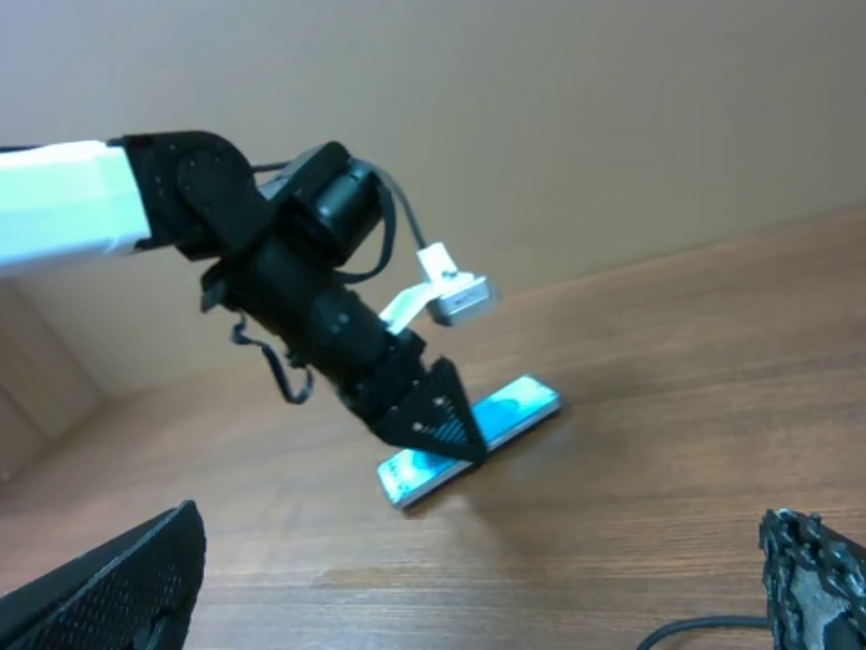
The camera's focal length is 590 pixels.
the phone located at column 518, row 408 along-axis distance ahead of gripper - 30.2 centimeters.
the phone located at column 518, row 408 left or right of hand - Right.
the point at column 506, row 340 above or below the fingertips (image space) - Above.
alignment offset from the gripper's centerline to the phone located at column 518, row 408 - Right 2.2 centimeters, then down 17.0 centimeters.
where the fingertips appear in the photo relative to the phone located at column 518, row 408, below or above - Below.
